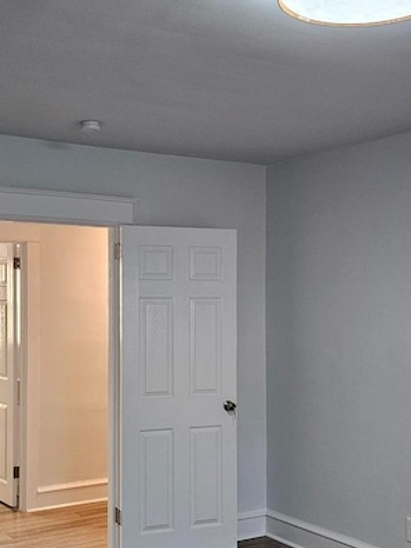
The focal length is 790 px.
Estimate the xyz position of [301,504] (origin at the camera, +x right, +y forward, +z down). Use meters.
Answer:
(0.62, 5.13, 1.49)

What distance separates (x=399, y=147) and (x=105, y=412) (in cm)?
332

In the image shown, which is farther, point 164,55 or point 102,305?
point 102,305

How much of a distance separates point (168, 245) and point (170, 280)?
0.73 ft

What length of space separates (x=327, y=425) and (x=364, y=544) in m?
0.73

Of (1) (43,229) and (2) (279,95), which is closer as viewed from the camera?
(2) (279,95)

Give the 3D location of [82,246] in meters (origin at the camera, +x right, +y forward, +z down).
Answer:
(-1.01, 6.46, -0.22)

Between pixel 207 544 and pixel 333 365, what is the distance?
4.52 feet

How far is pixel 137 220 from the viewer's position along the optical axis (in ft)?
16.2

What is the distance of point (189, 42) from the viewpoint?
2.94m

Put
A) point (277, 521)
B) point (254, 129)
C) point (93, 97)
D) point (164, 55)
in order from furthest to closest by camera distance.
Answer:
point (277, 521), point (254, 129), point (93, 97), point (164, 55)

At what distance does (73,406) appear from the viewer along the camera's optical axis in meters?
6.34

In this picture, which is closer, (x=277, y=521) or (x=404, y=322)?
(x=404, y=322)

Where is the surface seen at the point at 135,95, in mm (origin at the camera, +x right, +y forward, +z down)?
(-322, 3663, -810)

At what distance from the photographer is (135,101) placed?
3.76 metres

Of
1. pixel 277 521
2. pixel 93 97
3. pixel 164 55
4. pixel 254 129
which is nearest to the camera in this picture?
pixel 164 55

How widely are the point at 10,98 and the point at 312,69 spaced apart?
1382 mm

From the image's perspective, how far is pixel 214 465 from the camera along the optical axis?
5004 mm

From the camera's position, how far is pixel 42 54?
3.05 metres

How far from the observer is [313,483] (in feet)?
16.5

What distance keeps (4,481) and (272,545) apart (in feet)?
7.61

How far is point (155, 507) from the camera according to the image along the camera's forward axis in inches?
189

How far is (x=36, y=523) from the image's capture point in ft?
18.5
